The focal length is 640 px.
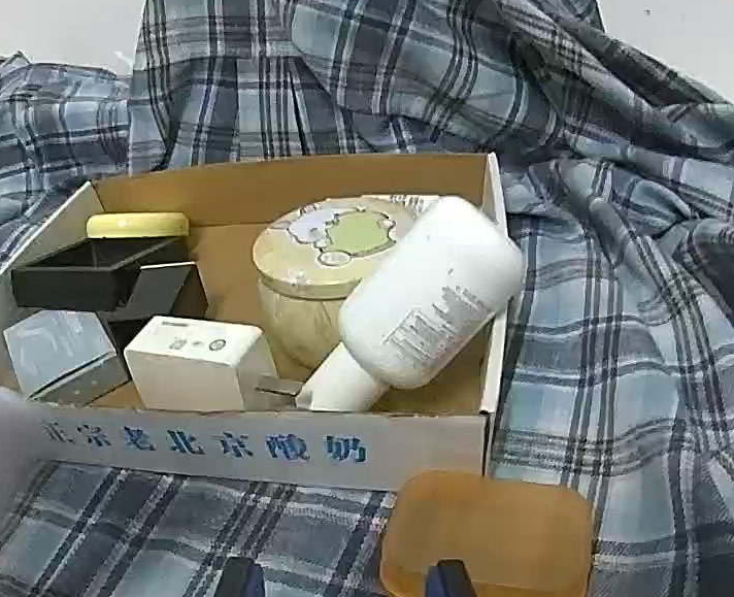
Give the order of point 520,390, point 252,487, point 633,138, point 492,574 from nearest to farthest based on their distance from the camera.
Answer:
point 492,574
point 252,487
point 520,390
point 633,138

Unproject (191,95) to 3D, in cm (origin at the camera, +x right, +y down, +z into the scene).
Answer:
(-10.6, -12.9, 37.1)

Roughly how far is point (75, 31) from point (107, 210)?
29.2 cm

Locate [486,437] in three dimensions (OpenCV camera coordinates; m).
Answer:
(0.035, 0.039, 0.177)

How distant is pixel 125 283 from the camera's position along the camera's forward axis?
0.274 metres

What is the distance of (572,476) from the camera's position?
0.200 m

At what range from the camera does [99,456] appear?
0.714ft

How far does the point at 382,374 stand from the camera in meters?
0.201

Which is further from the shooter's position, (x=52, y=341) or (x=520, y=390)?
(x=52, y=341)

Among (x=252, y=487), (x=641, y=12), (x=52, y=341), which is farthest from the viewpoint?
(x=641, y=12)

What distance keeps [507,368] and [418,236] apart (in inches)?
3.12

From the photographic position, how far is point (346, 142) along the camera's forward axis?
368 millimetres

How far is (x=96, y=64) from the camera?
21.56 inches

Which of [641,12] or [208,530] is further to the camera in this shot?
[641,12]

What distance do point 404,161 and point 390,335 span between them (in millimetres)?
151

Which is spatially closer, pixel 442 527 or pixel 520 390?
pixel 442 527

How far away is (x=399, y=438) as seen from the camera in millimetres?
182

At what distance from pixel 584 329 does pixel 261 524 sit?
5.93 inches

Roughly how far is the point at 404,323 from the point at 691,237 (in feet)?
0.526

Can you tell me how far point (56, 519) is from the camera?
205mm

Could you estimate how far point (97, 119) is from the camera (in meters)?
0.411

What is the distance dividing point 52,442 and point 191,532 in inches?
2.78

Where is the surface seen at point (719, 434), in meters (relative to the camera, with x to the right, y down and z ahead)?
(0.130, 0.045, 0.204)
